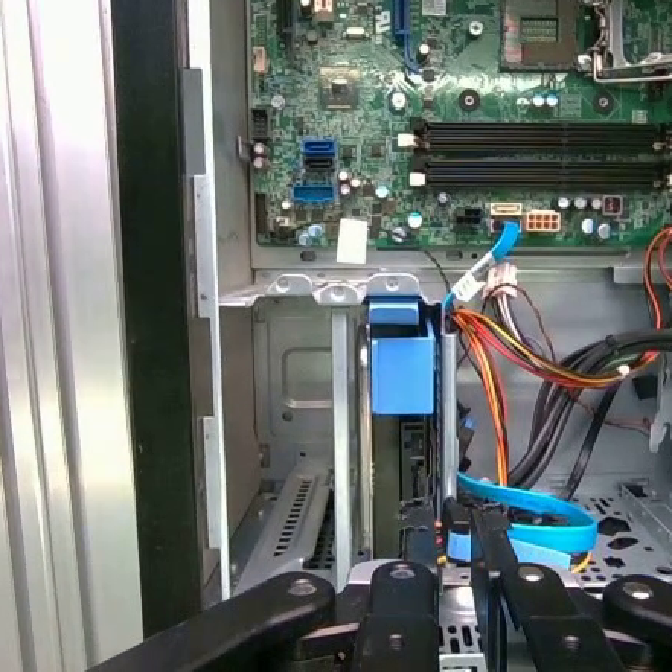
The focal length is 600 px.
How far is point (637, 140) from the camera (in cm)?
33.6
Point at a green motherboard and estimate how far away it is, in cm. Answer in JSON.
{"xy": [428, 108], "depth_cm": 33.7}
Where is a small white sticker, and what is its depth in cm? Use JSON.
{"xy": [354, 230], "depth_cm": 29.4}
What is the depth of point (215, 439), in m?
0.197
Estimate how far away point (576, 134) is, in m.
0.337
